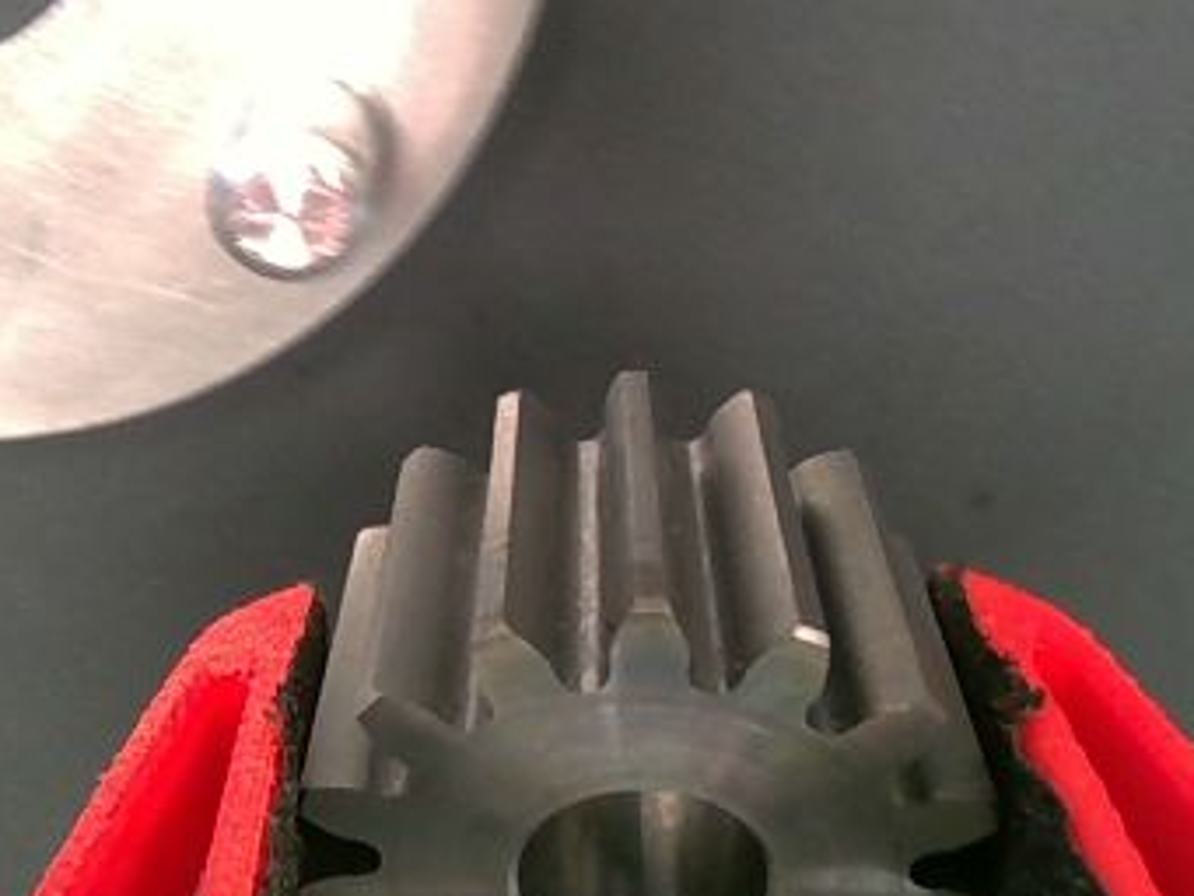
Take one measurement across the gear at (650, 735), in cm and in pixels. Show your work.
Real size ~ 3.9 cm
Endpoints: (318, 726), (976, 745)
Apparent size = sqrt((976 - 318)**2 + (745 - 726)**2) = 658 px
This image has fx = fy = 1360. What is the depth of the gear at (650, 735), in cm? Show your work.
Depth = focal length * real size / apparent size = 1360 * 3.9 / 658 = 8.1 cm
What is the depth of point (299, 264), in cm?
14.6
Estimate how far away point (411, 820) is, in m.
0.080
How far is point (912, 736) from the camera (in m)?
0.076
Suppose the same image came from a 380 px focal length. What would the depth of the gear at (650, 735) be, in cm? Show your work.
Depth = focal length * real size / apparent size = 380 * 3.9 / 658 = 2.3 cm
